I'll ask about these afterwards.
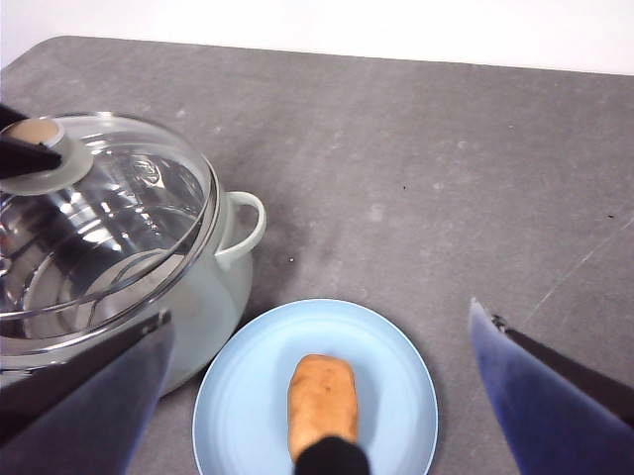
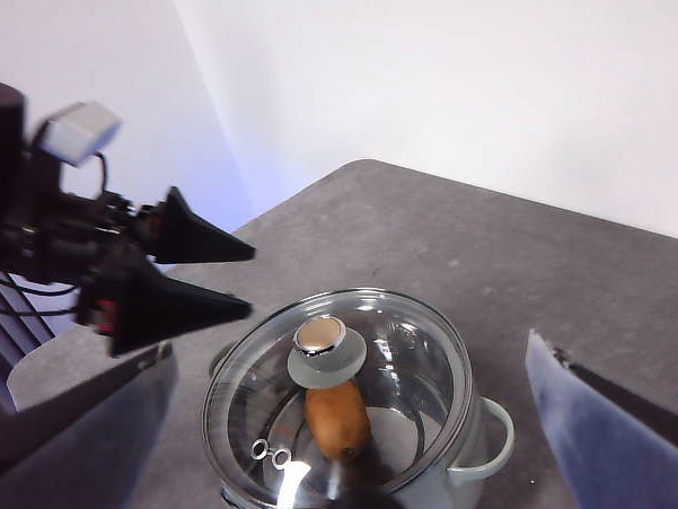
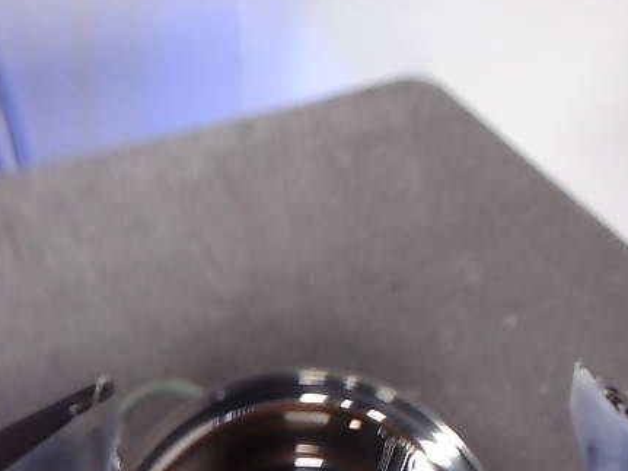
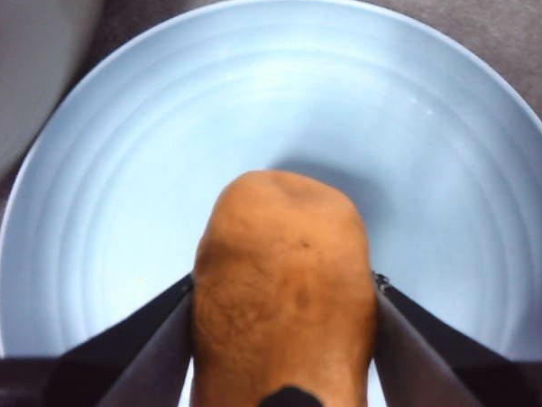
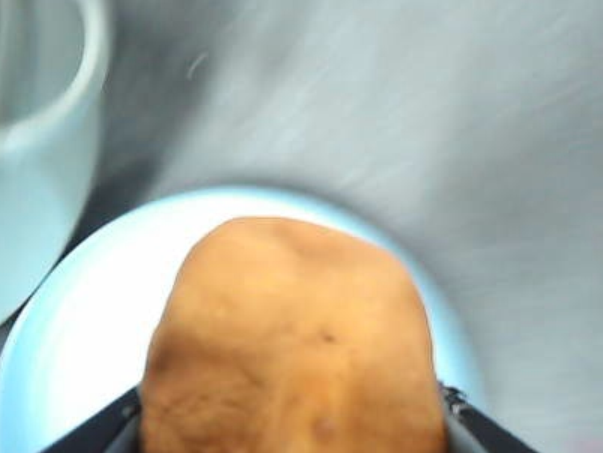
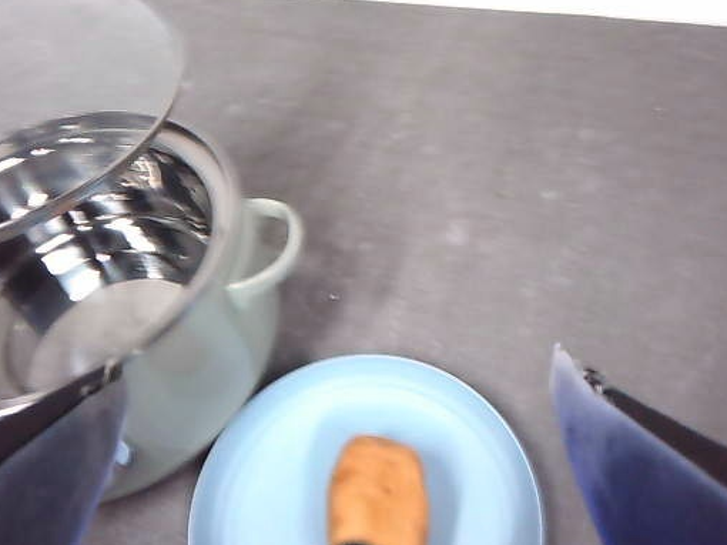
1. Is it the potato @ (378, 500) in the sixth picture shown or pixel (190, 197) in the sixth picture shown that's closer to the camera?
potato @ (378, 500) in the sixth picture shown
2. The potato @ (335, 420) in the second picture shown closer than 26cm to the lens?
No.
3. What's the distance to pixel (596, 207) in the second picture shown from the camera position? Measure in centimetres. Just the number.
76.1
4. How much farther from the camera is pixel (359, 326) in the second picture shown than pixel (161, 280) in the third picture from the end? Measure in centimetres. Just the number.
36.8
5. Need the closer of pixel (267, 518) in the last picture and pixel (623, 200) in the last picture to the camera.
pixel (267, 518) in the last picture
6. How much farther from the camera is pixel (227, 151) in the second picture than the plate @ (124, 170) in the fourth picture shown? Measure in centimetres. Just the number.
142.2
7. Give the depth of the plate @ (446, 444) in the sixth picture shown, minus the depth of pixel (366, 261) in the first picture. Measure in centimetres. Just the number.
-7.2
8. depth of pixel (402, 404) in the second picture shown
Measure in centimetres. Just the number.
54.2
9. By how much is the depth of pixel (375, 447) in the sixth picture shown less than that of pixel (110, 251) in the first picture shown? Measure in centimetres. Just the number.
11.3
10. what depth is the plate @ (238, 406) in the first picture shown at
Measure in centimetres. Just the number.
39.3
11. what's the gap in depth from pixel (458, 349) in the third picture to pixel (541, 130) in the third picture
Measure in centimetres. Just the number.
19.1
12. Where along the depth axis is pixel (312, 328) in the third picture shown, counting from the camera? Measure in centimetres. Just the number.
62.8
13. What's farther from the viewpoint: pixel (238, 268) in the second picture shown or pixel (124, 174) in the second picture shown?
pixel (124, 174) in the second picture shown
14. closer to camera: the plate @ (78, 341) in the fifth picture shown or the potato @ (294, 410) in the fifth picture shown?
potato
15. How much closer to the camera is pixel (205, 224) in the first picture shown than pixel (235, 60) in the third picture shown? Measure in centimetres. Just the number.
117.4
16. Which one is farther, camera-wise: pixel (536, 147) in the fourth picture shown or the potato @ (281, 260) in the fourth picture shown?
pixel (536, 147) in the fourth picture shown
